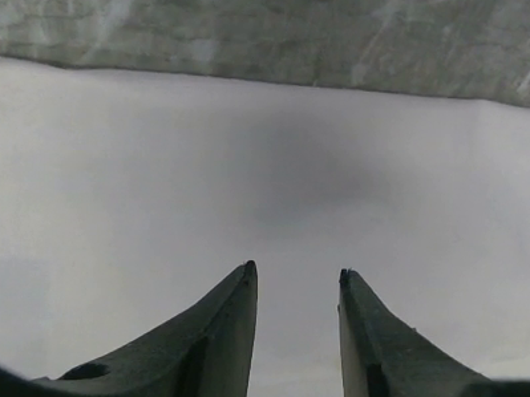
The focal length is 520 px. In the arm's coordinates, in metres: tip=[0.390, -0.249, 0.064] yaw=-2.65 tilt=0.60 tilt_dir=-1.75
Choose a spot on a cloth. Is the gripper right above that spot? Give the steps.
Cloth: at (294, 187)
Spot straight below the gripper: (251, 215)
Gap right in the picture ~ 0.016 m
Gap up in the picture ~ 0.009 m
Picture right, in the arm's axes = (cos(yaw), sin(yaw)) = (cos(-2.65), sin(-2.65)) = (-0.882, -0.472)
Picture up, in the arm's axes = (-sin(yaw), cos(yaw)) = (0.472, -0.882)
Move = gap right * picture right + gap up * picture up = 0.016 * (-0.882, -0.472) + 0.009 * (0.472, -0.882) = (-0.010, -0.015) m
Goal = tip + move = (0.390, -0.249) + (-0.010, -0.015) = (0.380, -0.264) m
Length of the move = sqrt((-0.010)**2 + (-0.015)**2) = 0.018 m
Lined up (within 0.02 m)? 0.018 < 0.02, so yes
